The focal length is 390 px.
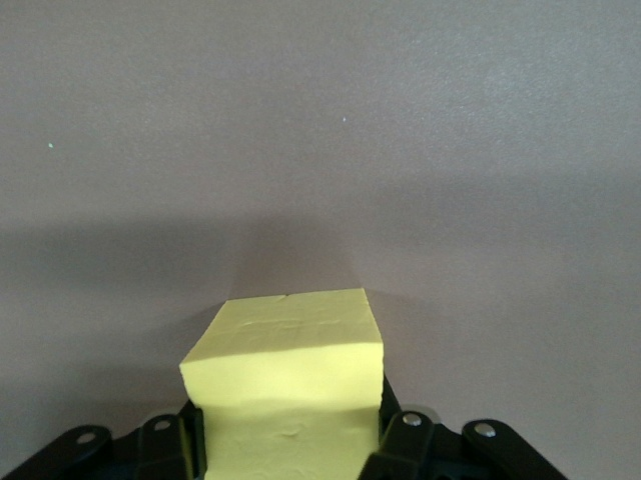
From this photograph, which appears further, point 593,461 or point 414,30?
point 593,461

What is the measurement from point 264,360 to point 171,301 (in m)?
0.080

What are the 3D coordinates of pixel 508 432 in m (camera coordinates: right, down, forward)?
(0.051, 0.052, 0.105)

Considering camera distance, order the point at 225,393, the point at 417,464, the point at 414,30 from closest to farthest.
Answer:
the point at 417,464 → the point at 225,393 → the point at 414,30

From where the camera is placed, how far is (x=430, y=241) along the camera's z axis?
0.559ft

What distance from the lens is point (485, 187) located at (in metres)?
0.166

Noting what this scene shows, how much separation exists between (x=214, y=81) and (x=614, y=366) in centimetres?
22.0

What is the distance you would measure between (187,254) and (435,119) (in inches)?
4.76

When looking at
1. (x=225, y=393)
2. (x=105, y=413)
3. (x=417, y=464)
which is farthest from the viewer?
(x=105, y=413)

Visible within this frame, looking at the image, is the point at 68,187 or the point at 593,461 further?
the point at 593,461

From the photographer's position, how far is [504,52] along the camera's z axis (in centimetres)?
15.6

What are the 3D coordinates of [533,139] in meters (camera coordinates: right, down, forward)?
(0.089, -0.043, 0.163)

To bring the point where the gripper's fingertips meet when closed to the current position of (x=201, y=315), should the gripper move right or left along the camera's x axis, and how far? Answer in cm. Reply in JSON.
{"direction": "left", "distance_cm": 4.4}

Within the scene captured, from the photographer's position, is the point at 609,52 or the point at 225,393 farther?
the point at 609,52

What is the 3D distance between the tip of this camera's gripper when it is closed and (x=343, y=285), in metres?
0.046

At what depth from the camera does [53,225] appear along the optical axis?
0.552ft

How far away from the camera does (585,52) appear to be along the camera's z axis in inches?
6.16

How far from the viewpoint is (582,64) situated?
0.157 m

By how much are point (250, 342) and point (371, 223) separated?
7.5 cm

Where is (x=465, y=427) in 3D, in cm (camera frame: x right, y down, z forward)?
(4.0, 5.3, 10.9)

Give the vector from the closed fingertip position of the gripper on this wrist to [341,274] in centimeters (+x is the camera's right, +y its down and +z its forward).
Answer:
(1.9, -4.5, 0.9)

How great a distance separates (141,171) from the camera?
16.4 centimetres

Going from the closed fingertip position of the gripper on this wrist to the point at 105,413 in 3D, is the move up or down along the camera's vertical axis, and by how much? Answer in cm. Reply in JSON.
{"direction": "down", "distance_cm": 2.3}

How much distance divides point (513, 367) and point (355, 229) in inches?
3.94

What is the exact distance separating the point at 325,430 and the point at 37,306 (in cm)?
14.5

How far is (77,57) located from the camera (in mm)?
156

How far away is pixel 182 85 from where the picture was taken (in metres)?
0.158
